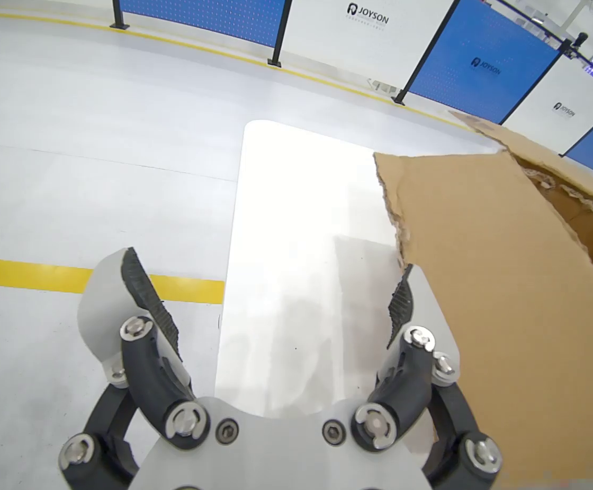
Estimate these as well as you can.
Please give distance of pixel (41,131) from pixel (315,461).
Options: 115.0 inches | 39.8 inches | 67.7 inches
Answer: 67.7 inches
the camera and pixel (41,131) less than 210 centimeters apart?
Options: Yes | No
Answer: Yes
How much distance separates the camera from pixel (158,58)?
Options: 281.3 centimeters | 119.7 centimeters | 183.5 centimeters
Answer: 183.5 centimeters
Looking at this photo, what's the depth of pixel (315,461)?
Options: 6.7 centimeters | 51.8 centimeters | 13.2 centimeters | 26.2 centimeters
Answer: 6.7 centimeters
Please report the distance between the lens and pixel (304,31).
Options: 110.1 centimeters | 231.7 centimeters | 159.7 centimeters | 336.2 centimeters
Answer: 231.7 centimeters
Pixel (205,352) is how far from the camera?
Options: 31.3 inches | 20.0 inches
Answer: 31.3 inches
